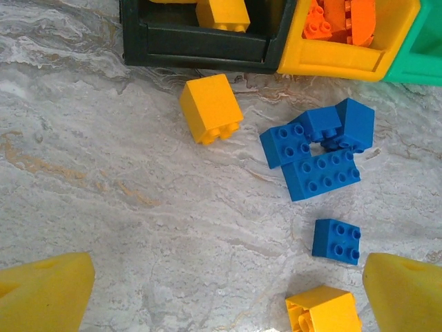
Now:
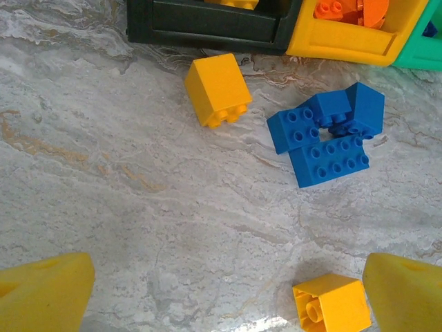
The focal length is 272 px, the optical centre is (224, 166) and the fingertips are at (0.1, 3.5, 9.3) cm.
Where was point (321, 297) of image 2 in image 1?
[312, 309]
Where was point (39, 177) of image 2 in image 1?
[39, 194]
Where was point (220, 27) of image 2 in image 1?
[213, 49]
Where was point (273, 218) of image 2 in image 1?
[266, 231]
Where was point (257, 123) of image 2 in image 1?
[250, 139]
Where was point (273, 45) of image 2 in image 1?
[264, 64]
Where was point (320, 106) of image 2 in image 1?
[311, 122]
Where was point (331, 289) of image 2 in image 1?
[323, 301]
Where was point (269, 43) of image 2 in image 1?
[260, 63]
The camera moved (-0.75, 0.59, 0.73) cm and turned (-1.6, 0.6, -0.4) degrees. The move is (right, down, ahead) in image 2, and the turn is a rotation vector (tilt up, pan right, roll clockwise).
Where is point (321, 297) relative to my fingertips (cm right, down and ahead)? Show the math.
Match in image 1: (312, 309)
Lens distortion: small
With the camera's turn undone = (312, 309) rotated by (1.6, -0.6, 0.4) degrees = (307, 300)
Parallax in x = 307 - 321 = -14 px
Pixels from centre = 307 - 224 = 83 px
Depth = (focal length × move right - pixels from centre × move ahead) / parallax = (272 × (-0.75) - 83 × 0.73) / (-14) = (-204 - 60.59) / (-14) = -264.59 / (-14) = 18.9 cm
Right of the camera = (x - centre x) × depth / focal length = (321 - 224) × 18.9 / 272 = 6.7 cm
Down from the camera = (y - centre y) × depth / focal length = (297 - 166) × 18.9 / 272 = 9.1 cm
From the fingertips = (right, down, depth) - fingertips = (6.7, 9.1, 18.9) - (0.1, 3.5, 9.3) = (6.6, 5.6, 9.6) cm
Between the fingers? no
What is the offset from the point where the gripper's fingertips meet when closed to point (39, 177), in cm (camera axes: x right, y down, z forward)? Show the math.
Match in image 1: (39, 194)
Lens distortion: small
With the camera's turn undone = (39, 194) rotated by (1.6, -0.6, 0.4) degrees = (35, 185)
Parallax in y = 185 - 177 = 8 px, too small to triangulate
Depth by eye ≈ 16.4 cm
Right of the camera ≈ -11.3 cm
Down from the camera ≈ 0.7 cm
From the fingertips = (right, down, depth) - fingertips = (-11.3, 0.7, 16.4) - (0.1, 3.5, 9.3) = (-11.4, -2.8, 7.1) cm
Between the fingers? no
